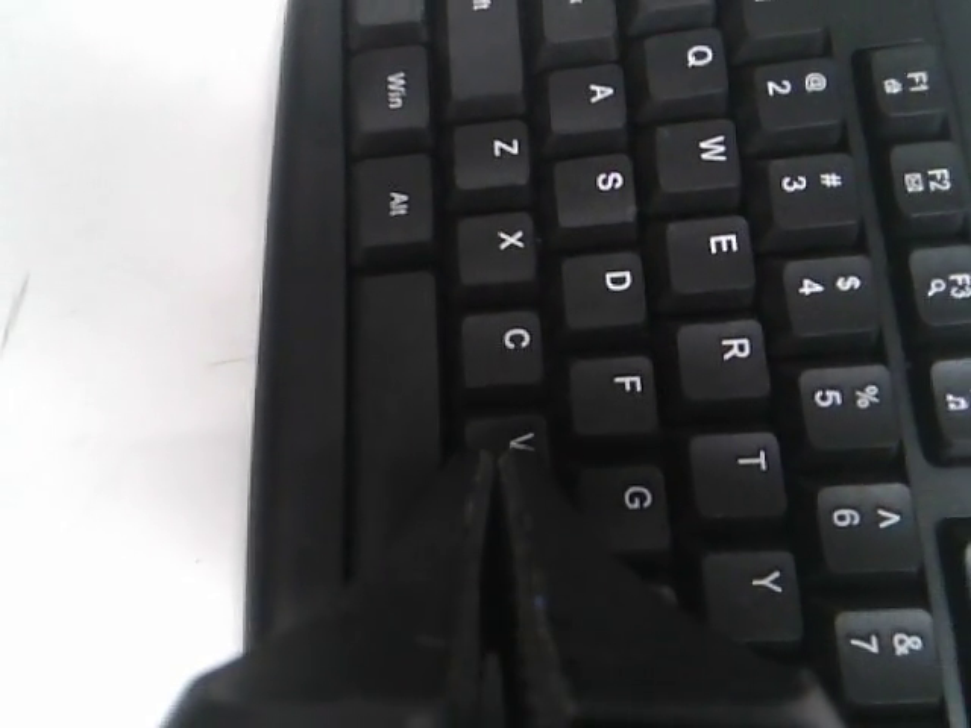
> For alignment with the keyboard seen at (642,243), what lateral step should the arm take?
Right: 1.1 inches
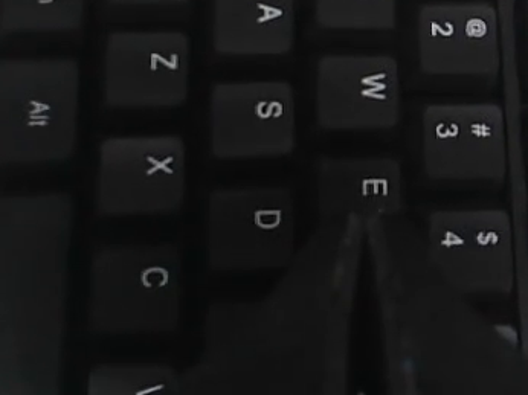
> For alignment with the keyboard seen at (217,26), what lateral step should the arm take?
Left: 1.0 inches
